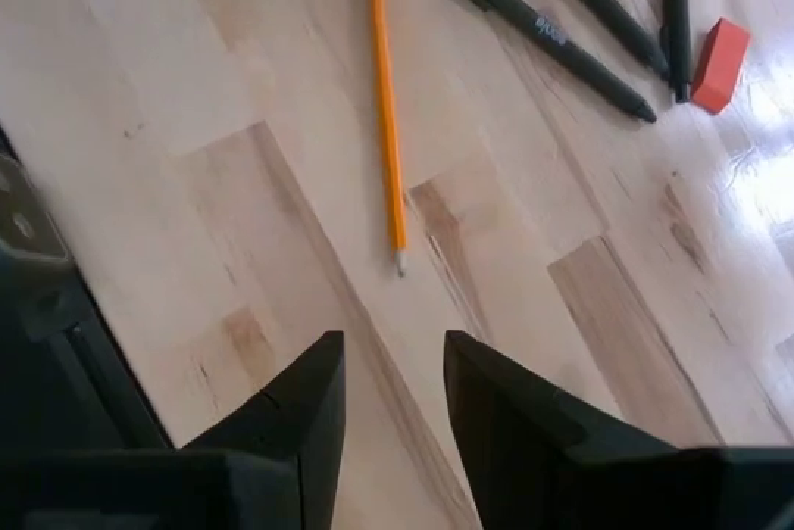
Quick sanity check: is the orange pencil at (381, 43) closer than 10 in to the end effector tips? (Y/N)
=> Y
Quick sanity check: is the black pen at (528, 21) closer than 4.6 in to the end effector tips? (Y/N)
=> N
Quick sanity check: is the red eraser closer than 20 in to the end effector tips? (Y/N)
=> Y
